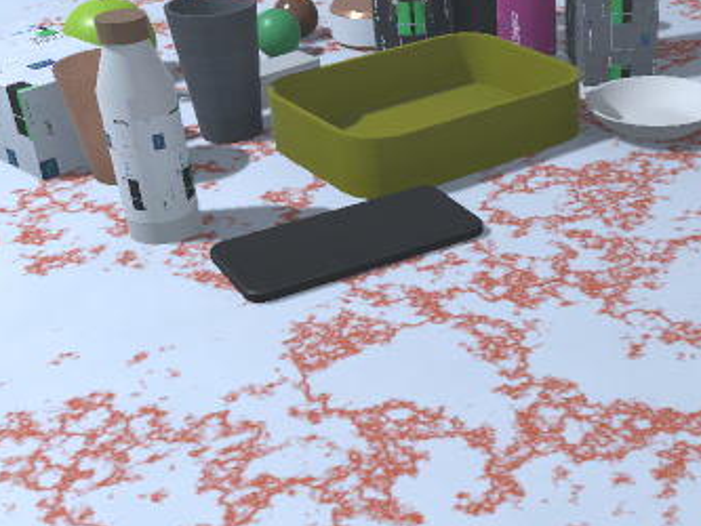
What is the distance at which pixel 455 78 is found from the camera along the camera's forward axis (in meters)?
0.956

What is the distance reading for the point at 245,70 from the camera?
34.07 inches

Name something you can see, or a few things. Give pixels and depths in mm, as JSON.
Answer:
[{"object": "ball", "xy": [278, 32], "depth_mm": 1037}]

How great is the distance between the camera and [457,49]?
0.944 metres

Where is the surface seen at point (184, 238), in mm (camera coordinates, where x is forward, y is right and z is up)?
(752, -105, 15)

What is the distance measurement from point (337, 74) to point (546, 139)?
177mm

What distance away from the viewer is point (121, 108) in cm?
70.7

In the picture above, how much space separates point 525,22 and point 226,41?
255 millimetres

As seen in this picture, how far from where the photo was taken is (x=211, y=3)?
0.894 metres

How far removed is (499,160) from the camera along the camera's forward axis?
810mm

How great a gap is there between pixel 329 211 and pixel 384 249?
69 mm

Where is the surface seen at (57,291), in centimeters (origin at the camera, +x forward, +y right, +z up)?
(70.5, -17.1, -1.8)

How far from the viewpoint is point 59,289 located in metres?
0.708

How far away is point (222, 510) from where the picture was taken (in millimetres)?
508
